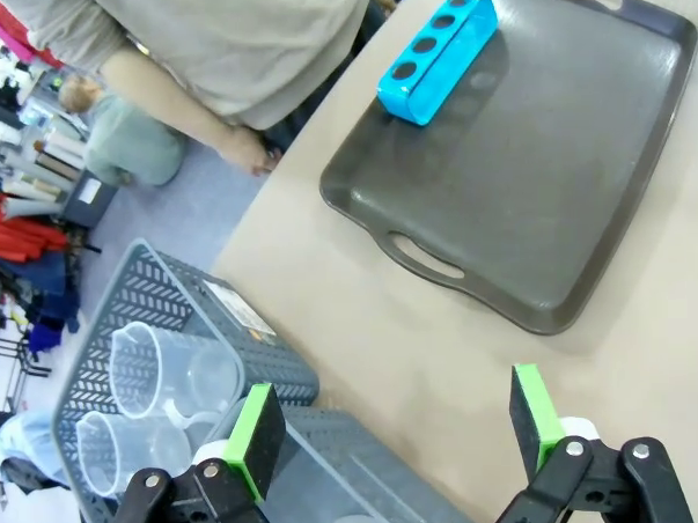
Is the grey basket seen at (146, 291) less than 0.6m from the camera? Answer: Yes
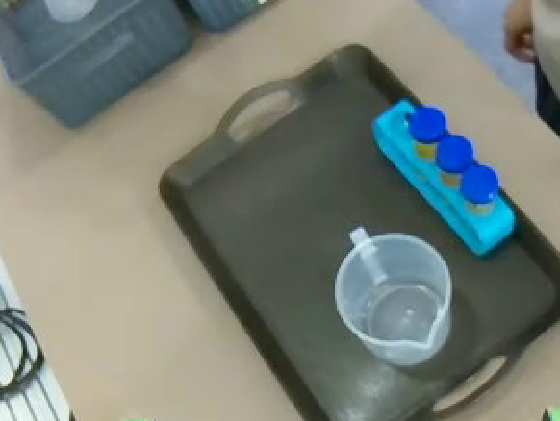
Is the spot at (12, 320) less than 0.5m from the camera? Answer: No
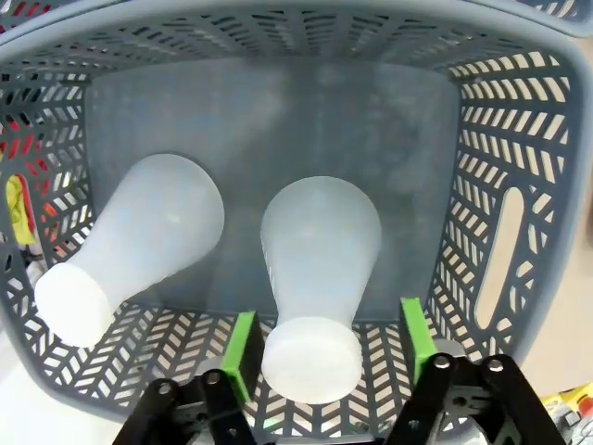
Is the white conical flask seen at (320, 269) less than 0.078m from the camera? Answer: No
